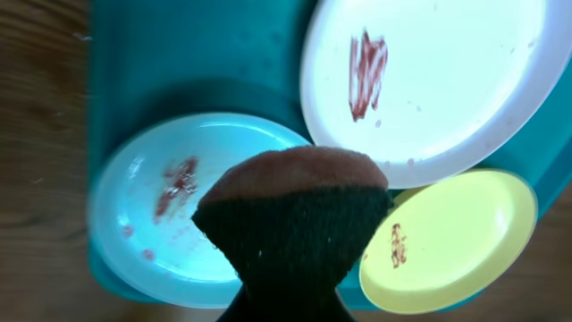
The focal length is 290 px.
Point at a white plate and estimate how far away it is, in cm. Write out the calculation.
Location: (479, 52)
Edges: (301, 94), (547, 94)
Size in the image = 547 - 301 = 246 px
True size ≈ 17.8 cm
Depth = focal length × true size / size in the image = 290 × 17.8 / 246 = 21.0 cm
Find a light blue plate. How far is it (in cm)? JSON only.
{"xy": [159, 253], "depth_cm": 24.9}
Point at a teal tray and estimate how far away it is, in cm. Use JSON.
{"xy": [197, 56], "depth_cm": 18.5}
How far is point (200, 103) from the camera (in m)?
0.20
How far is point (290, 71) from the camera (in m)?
0.20
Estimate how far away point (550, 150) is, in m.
0.28
